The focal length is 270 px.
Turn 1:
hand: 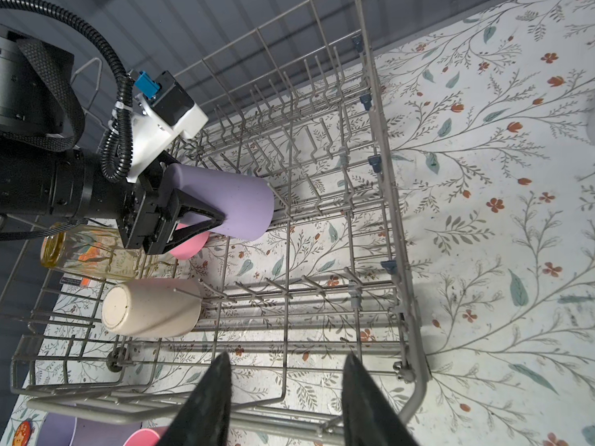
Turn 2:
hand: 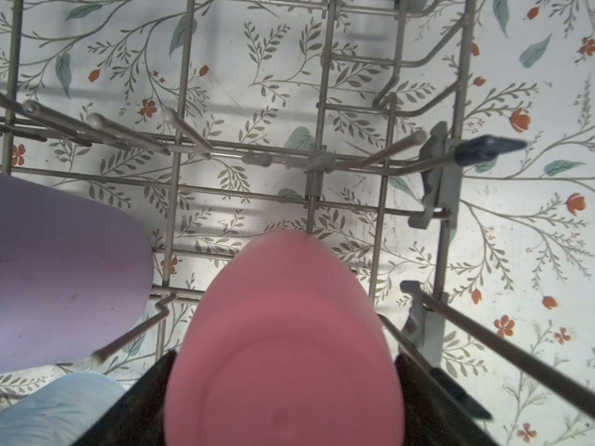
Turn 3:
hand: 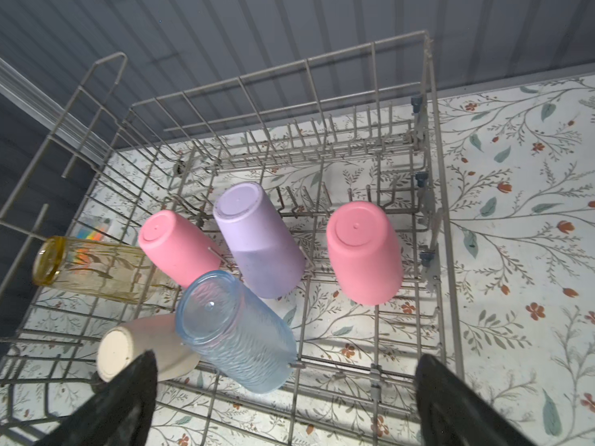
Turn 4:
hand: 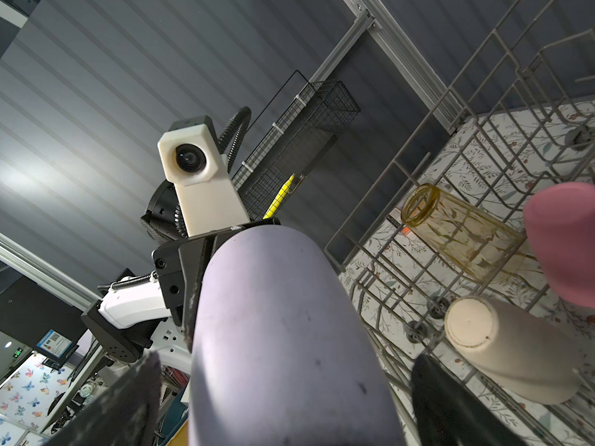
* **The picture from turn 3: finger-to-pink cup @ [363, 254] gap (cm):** 16.5
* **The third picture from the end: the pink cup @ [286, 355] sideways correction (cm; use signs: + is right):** +0.1
